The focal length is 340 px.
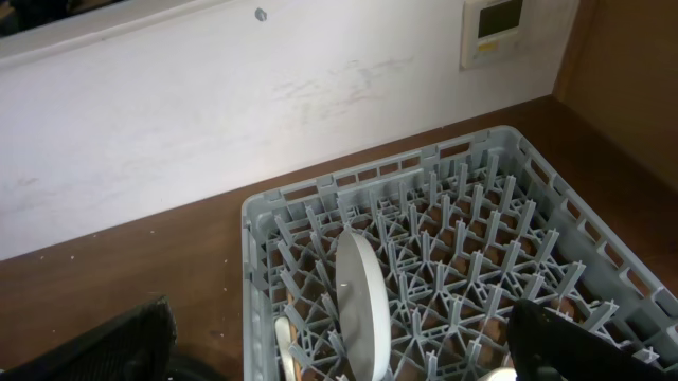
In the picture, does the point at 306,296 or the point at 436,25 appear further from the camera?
the point at 436,25

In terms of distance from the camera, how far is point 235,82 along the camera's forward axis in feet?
1.996

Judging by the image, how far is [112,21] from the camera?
20.22 inches

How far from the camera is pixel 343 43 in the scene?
60.3cm

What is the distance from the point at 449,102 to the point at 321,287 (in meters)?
0.475

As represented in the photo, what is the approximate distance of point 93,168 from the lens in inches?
26.08

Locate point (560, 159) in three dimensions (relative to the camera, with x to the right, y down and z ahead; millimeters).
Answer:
(439, -59, 665)

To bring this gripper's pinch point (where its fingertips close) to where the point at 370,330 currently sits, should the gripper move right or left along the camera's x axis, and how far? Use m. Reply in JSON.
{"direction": "right", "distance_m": 0.036}

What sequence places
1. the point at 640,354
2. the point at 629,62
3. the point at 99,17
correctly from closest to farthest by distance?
1. the point at 640,354
2. the point at 99,17
3. the point at 629,62

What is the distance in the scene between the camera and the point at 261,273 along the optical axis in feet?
1.802

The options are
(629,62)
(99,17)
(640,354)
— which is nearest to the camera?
(640,354)

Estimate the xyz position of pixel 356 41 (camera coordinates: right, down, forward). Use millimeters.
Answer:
(36, -261, 605)

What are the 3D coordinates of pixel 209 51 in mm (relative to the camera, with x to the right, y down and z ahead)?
(-208, -228, 563)

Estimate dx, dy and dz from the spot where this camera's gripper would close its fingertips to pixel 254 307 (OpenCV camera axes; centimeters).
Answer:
(-11.3, 13.0, 38.3)

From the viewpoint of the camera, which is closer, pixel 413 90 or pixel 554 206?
pixel 554 206

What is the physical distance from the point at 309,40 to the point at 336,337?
1.558 ft

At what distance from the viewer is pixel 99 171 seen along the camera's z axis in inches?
26.38

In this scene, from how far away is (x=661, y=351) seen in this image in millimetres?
395

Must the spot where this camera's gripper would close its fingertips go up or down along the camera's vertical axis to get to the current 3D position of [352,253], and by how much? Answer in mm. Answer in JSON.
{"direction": "down", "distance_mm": 41}

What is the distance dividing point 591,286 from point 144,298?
726mm

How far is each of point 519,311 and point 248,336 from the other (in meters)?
0.408

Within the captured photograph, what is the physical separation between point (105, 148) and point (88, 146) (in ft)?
0.088

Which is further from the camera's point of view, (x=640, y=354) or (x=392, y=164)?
(x=392, y=164)

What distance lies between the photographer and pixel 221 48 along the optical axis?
564 millimetres

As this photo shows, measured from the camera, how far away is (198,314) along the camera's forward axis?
583 mm

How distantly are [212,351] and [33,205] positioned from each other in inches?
19.71

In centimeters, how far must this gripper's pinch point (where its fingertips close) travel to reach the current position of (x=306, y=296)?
47.9
